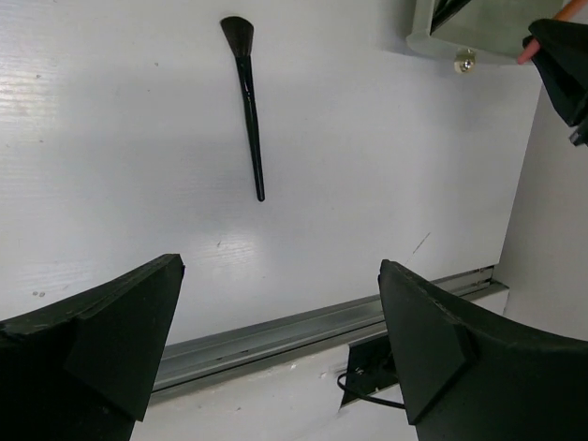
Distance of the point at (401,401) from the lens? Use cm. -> Roughly 63.7 cm
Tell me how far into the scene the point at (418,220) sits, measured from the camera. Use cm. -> Roughly 53.6 cm
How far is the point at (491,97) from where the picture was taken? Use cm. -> Roughly 54.0 cm
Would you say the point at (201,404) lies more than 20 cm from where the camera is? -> Yes
